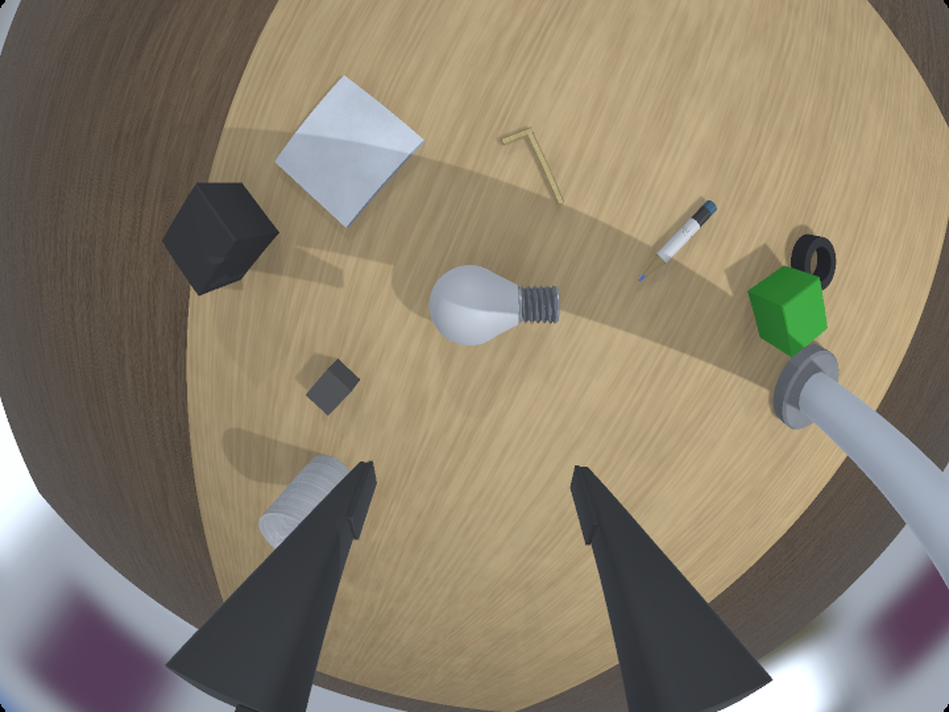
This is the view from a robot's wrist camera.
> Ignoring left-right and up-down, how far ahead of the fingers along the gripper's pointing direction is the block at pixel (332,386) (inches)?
5.5 inches.
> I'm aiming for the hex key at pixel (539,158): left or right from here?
Right.
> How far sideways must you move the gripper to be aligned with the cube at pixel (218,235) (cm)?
Left by 17.3 centimetres.
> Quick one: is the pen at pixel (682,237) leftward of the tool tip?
No.
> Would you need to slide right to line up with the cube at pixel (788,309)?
Yes.
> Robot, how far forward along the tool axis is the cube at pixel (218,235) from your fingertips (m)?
0.107 metres.
